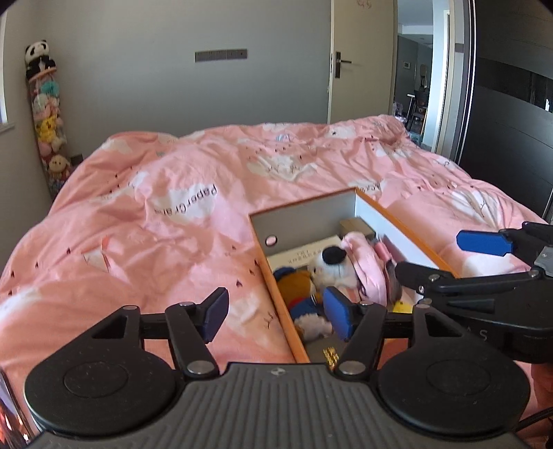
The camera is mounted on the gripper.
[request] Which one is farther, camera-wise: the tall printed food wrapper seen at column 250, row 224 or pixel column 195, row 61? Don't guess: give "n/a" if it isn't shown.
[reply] n/a
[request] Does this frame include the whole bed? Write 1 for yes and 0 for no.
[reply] 1
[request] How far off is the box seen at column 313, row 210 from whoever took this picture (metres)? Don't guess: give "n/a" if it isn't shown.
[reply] 0.47m
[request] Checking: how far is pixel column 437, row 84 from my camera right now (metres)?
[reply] 2.46m
